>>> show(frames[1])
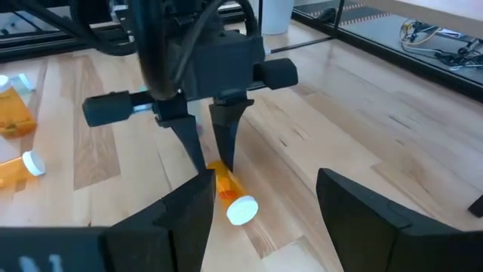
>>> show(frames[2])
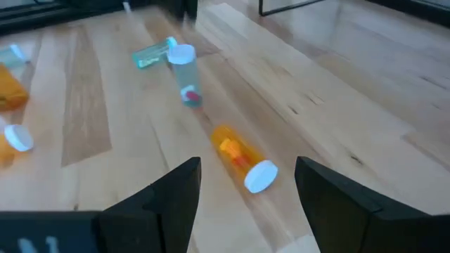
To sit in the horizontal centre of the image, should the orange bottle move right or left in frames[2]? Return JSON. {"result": "right"}
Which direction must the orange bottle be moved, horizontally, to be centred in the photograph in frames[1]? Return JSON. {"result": "right"}
